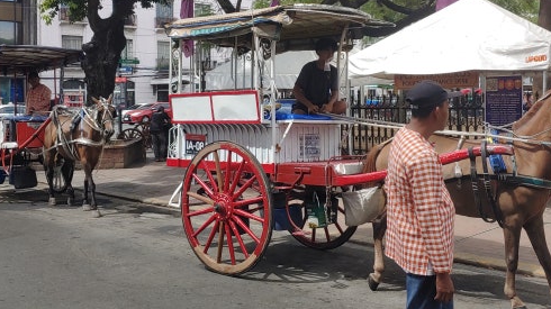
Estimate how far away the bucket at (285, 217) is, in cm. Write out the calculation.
Endpoints: (273, 217), (304, 217)
Actual size ≈ 32.1 cm
Size in the image = 304 - 273 = 31 px
Focal length ≈ 630 px
Depth = focal length · actual size / size in the image = 630 · 32.1 / 31 = 652.4 cm
